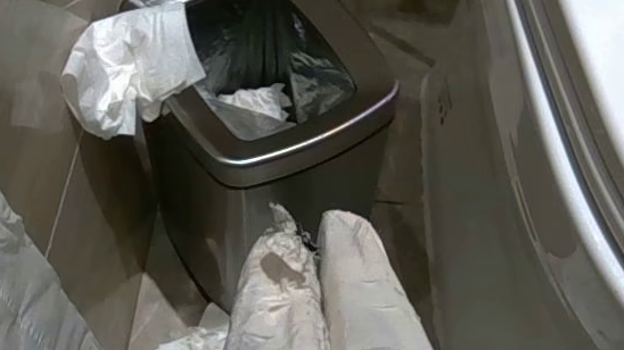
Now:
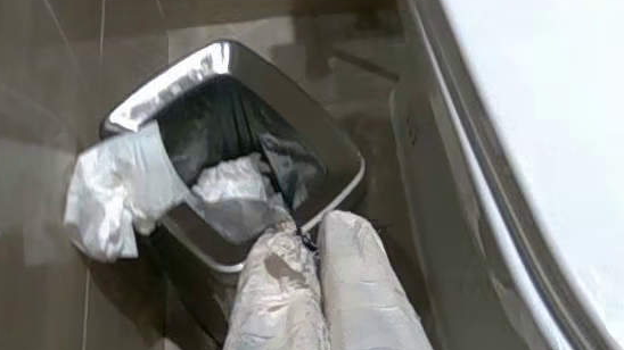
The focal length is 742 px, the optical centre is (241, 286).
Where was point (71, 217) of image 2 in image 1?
[70, 71]
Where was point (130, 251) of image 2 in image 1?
[128, 131]
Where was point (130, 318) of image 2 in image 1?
[113, 231]
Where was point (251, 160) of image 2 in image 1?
[271, 91]
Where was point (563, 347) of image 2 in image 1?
[608, 258]
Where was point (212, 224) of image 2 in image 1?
[222, 119]
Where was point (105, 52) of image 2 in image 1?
out of view
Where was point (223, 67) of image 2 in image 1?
out of view
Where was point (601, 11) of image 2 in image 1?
out of view
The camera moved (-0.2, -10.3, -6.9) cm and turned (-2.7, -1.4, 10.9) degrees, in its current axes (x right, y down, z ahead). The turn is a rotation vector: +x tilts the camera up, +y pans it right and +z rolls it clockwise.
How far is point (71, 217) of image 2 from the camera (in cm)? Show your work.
In image 1: (70, 71)
Lens distortion: small
Without the rotation = (70, 71) rotated by (2.7, 1.4, -10.9) degrees = (46, 69)
Disparity in y = 69 - 217 = -148 px
Pixels from centre = 69 - 286 = -217 px
Depth = (focal length · move down - pixels from centre · move ahead) / disparity = (742 · (-10.3) - (-217) · (-6.9)) / (-148) = (-7642.6 - 1497.3) / (-148) = -9139.9 / (-148) = 61.8 cm
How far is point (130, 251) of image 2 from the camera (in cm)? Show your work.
In image 1: (128, 131)
Lens distortion: small
Without the rotation = (128, 131) rotated by (2.7, 1.4, -10.9) degrees = (115, 118)
Disparity in y = 118 - 251 = -133 px
Pixels from centre = 118 - 286 = -168 px
Depth = (focal length · move down - pixels from centre · move ahead) / disparity = (742 · (-10.3) - (-168) · (-6.9)) / (-133) = (-7642.6 - 1159.2) / (-133) = -8801.8 / (-133) = 66.2 cm
